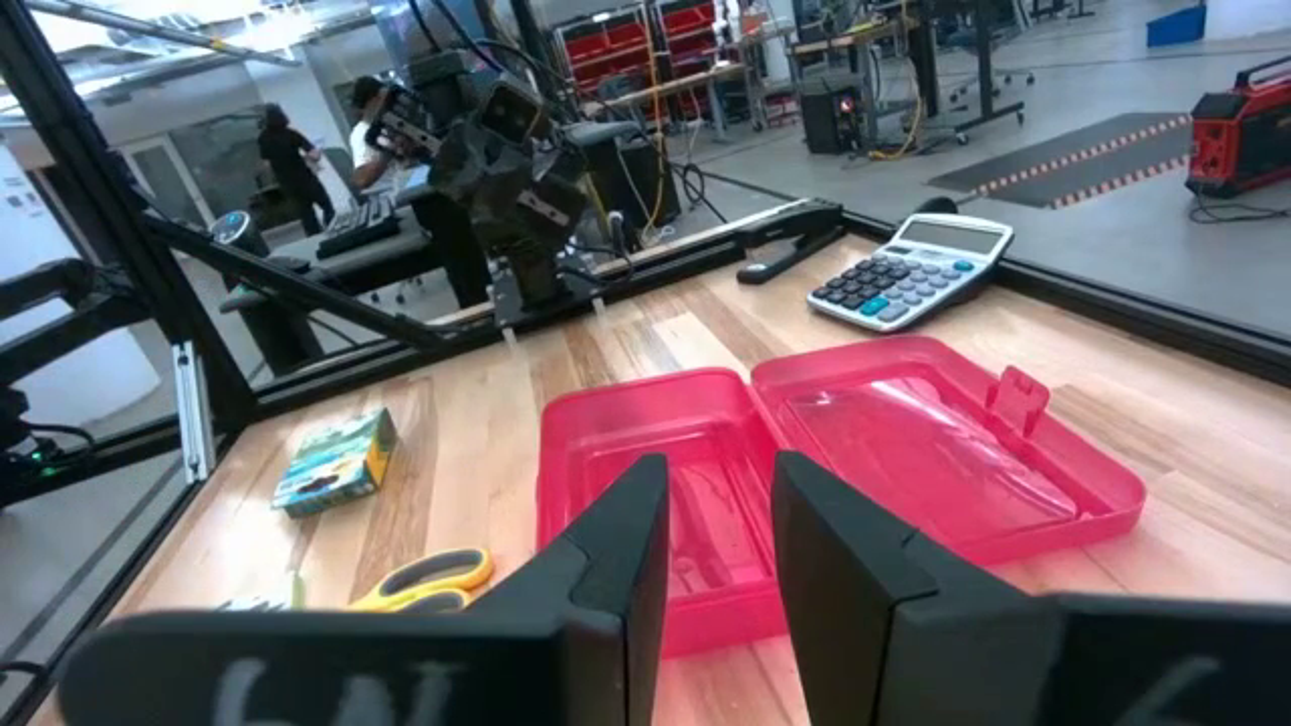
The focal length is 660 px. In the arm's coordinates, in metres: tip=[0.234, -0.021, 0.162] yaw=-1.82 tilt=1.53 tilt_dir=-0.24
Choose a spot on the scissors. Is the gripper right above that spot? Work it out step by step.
Scissors: pixel (424, 587)
Where the gripper would land: below the image
Error right in the image ≈ -0.175 m
Error up in the image ≈ 0.189 m
Image right, in the arm's axes = (cos(yaw), sin(yaw)) = (cos(-1.82), sin(-1.82)) = (-0.247, -0.969)
Image up, in the arm's axes = (-sin(yaw), cos(yaw)) = (0.969, -0.247)
Move = error right * image right + error up * image up = -0.175 * (-0.247, -0.969) + 0.189 * (0.969, -0.247) = (0.226, 0.123) m
New position = tip + move = (0.234, -0.021) + (0.226, 0.123) = (0.460, 0.102) m
Length of the move = sqrt(0.226^2 + 0.123^2) = 0.257 m
Lined up (within 0.02 m)? 0.257 >= 0.02, so no
